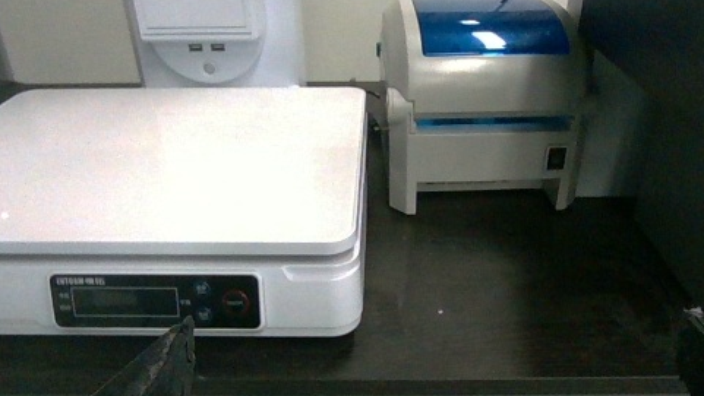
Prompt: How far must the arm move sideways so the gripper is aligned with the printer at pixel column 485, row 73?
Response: 7.7 cm to the right.

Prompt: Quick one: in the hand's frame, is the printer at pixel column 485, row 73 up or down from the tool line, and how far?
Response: 8.0 cm down.

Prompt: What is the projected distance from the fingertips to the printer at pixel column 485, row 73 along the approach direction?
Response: 40.2 cm.

